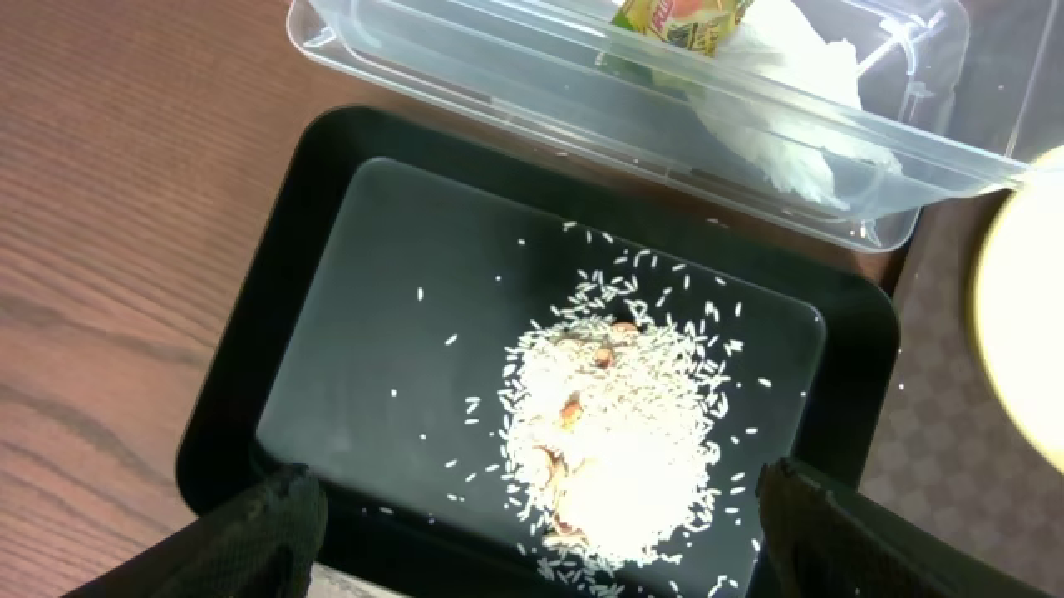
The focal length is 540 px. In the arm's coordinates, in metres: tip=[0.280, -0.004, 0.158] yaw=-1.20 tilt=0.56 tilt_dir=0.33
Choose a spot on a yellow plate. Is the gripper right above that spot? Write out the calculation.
Yellow plate: pixel (1018, 283)
Where the gripper would land: (524, 406)
Gap right in the image ≈ 0.240 m
Gap up in the image ≈ 0.061 m
Image right, in the arm's axes = (cos(yaw), sin(yaw)) = (cos(-1.20), sin(-1.20)) = (0.362, -0.932)
Image up, in the arm's axes = (-sin(yaw), cos(yaw)) = (0.932, 0.362)
Move = gap right * image right + gap up * image up = 0.240 * (0.362, -0.932) + 0.061 * (0.932, 0.362) = (0.144, -0.202) m
Goal = tip + move = (0.280, -0.004) + (0.144, -0.202) = (0.424, -0.206) m
Length of the move = sqrt(0.144^2 + (-0.202)^2) = 0.248 m
Lined up (within 0.02 m)? 0.248 >= 0.02, so no
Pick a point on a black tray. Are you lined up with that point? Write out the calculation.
Black tray: pixel (441, 200)
Where the gripper would land: (524, 406)
Gap right in the image ≈ -0.043 m
Gap up in the image ≈ 0.100 m
Image right, in the arm's axes = (cos(yaw), sin(yaw)) = (cos(-1.20), sin(-1.20)) = (0.362, -0.932)
Image up, in the arm's axes = (-sin(yaw), cos(yaw)) = (0.932, 0.362)
Move = gap right * image right + gap up * image up = -0.043 * (0.362, -0.932) + 0.100 * (0.932, 0.362) = (0.078, 0.076) m
Goal = tip + move = (0.280, -0.004) + (0.078, 0.076) = (0.358, 0.072) m
Length of the move = sqrt(0.078^2 + 0.076^2) = 0.109 m
Lined up (within 0.02 m)? 0.109 >= 0.02, so no
